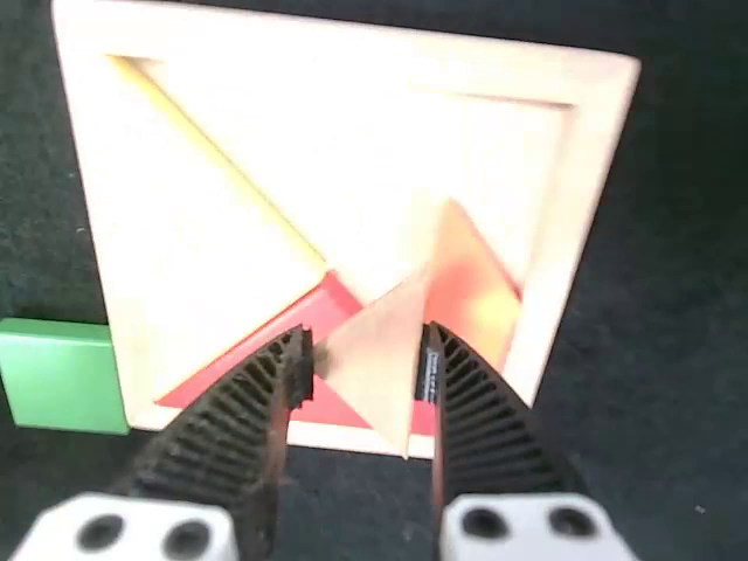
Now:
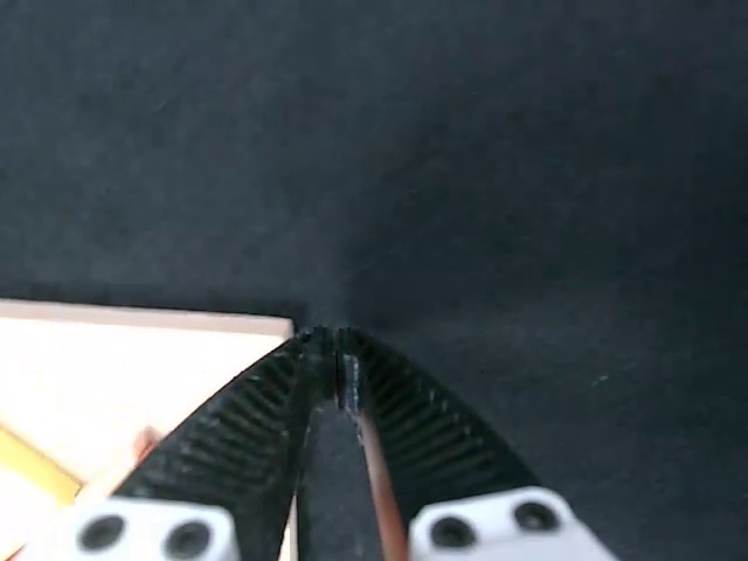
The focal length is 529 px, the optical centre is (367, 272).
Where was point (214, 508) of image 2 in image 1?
on the gripper
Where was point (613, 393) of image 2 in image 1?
out of view
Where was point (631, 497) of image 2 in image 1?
out of view
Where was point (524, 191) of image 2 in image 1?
out of view
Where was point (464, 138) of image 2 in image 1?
out of view
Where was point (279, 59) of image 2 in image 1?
out of view
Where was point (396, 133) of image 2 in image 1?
out of view
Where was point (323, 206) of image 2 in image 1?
out of view
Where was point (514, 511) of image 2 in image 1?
on the gripper
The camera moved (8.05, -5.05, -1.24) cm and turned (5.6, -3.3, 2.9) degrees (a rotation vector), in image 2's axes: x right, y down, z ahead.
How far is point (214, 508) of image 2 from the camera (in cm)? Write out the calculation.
Same point in image 1: it moves with the camera, so can't triangulate
Depth ≈ 7.8 cm
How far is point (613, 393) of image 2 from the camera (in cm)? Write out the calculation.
Same point in image 1: out of view, so can't triangulate
Depth ≈ 13.5 cm
